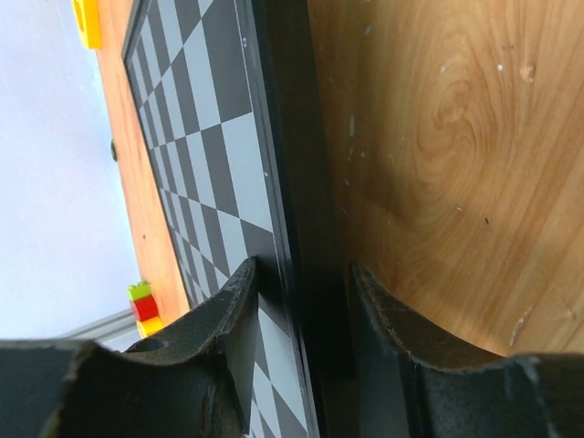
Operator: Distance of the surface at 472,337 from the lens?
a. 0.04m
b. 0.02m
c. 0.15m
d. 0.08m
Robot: c
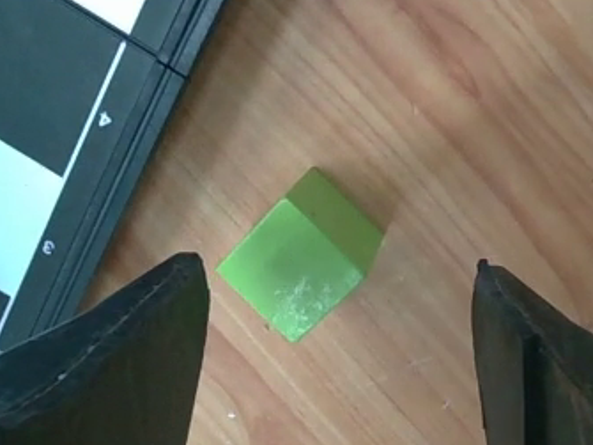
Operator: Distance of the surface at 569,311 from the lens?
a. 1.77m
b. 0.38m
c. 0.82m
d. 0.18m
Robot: d
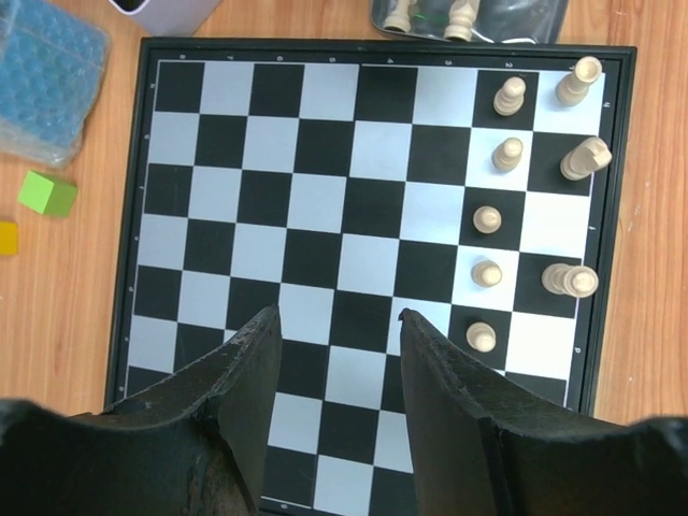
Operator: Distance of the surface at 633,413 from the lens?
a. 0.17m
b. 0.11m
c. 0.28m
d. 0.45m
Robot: c
